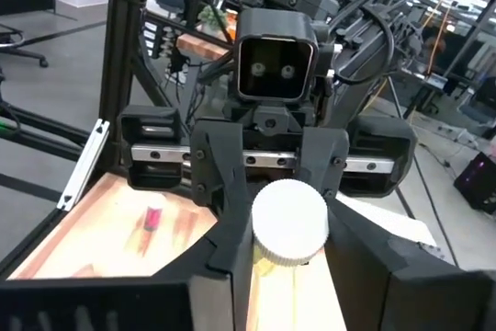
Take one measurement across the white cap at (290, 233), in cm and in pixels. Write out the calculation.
Real size ≈ 2.7 cm
Edges: (287, 179), (292, 265)
Size in the image = sqrt((292 - 287)^2 + (265 - 179)^2) = 86 px
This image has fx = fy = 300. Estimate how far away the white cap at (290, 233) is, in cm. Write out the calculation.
Depth = focal length * real size / size in the image = 300 * 2.7 / 86 = 9.4 cm
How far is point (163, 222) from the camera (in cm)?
50.0
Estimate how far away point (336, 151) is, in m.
0.17
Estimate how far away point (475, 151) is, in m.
4.03
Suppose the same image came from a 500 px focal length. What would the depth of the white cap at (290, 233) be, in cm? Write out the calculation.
Depth = focal length * real size / size in the image = 500 * 2.7 / 86 = 15.7 cm
